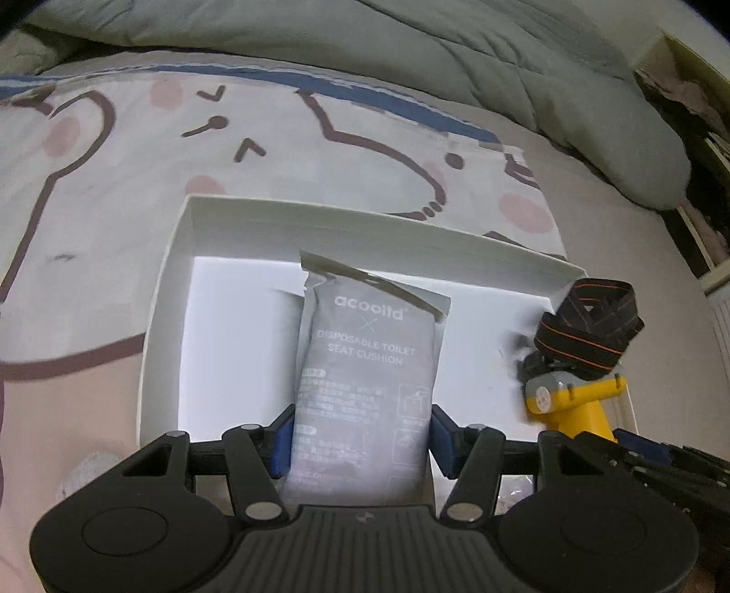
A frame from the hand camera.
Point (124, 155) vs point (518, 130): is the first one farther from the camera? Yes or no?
No.
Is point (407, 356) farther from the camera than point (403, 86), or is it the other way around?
Point (403, 86).
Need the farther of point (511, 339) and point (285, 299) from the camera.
Point (511, 339).
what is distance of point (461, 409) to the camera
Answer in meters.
0.204 meters.
